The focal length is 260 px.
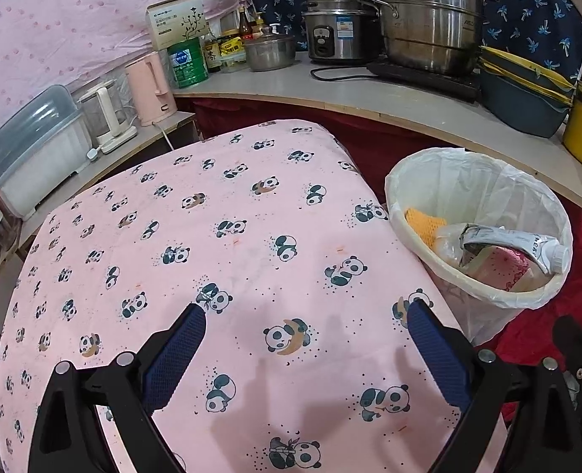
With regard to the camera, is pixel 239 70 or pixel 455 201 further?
pixel 239 70

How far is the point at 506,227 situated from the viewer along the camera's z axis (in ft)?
0.979

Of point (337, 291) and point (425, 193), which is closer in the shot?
point (337, 291)

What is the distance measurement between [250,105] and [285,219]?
47.9 centimetres

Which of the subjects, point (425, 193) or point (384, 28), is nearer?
point (425, 193)

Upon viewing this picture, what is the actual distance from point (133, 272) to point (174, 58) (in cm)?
84.5

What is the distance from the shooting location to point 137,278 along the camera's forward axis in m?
0.257

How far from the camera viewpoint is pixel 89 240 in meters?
0.323

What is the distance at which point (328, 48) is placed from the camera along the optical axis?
0.633 meters

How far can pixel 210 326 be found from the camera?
0.208 m

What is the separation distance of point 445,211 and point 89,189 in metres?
0.740

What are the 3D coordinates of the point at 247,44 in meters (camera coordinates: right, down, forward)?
(-0.152, -0.628, 0.675)

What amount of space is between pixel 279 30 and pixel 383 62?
2.442 ft

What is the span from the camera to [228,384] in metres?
0.172

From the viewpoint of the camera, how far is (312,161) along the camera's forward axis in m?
0.343

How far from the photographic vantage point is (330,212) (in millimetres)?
277

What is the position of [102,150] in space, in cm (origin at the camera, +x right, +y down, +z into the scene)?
(-60.7, -26.8, 63.4)

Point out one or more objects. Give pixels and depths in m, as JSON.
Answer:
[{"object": "pink kettle", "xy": [152, 86], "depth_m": 0.654}, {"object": "pink wrapper", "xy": [509, 263], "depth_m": 0.240}, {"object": "pink panda tablecloth", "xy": [220, 250], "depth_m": 0.268}]
